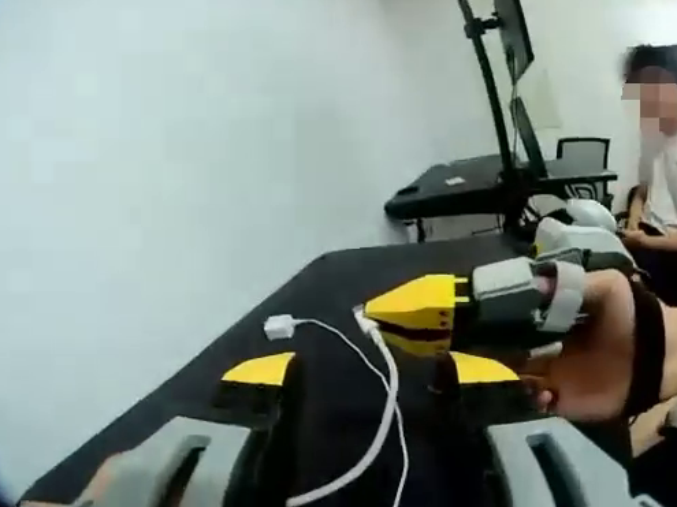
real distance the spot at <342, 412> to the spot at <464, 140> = 7.2 feet
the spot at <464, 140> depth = 6.5 feet
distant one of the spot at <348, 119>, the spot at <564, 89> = the spot at <564, 89>
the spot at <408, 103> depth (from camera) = 5.6 feet
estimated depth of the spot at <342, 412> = 1.0 feet
